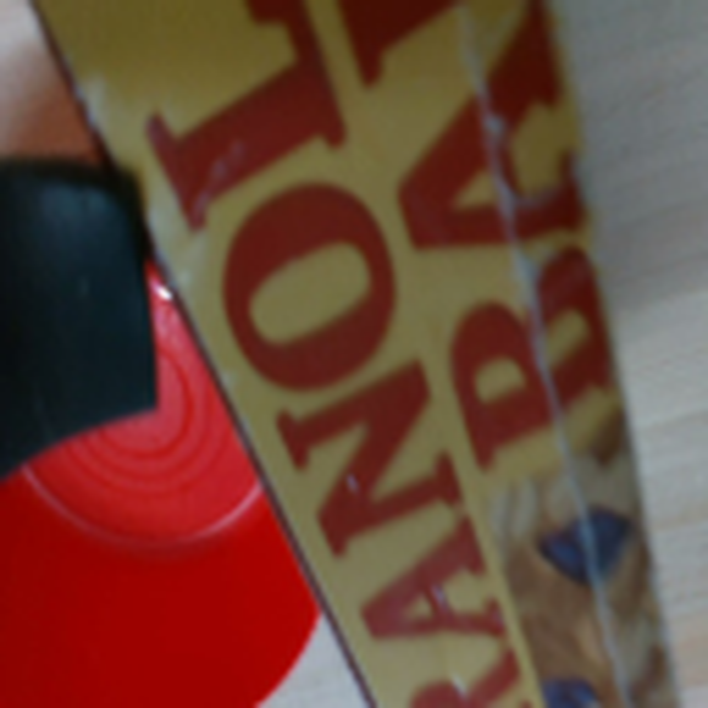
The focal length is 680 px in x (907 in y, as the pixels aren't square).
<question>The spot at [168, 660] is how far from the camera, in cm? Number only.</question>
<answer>21.3</answer>
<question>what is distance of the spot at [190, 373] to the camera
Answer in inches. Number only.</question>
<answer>7.9</answer>
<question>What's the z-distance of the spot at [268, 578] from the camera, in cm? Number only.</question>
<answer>21.0</answer>
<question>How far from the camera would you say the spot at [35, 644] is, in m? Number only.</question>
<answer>0.206</answer>
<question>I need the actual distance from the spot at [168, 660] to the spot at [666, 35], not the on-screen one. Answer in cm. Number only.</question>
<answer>19.2</answer>
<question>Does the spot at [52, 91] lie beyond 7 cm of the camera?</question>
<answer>yes</answer>
